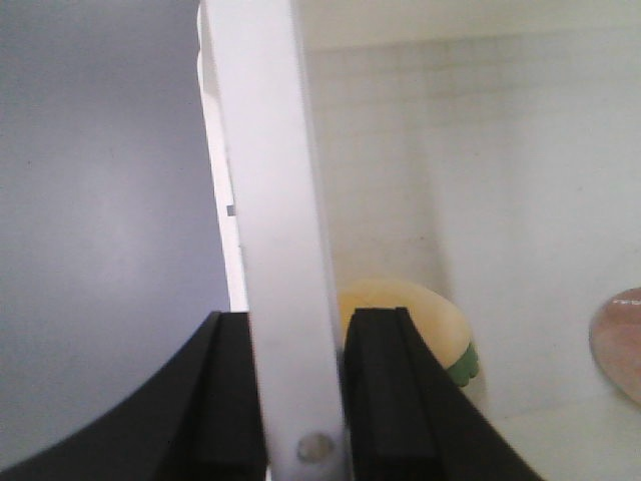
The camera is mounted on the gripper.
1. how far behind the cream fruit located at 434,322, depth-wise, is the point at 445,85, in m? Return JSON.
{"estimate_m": 0.063}
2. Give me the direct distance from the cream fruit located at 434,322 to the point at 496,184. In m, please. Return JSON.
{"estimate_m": 0.115}
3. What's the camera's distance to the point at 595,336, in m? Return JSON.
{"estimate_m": 0.325}
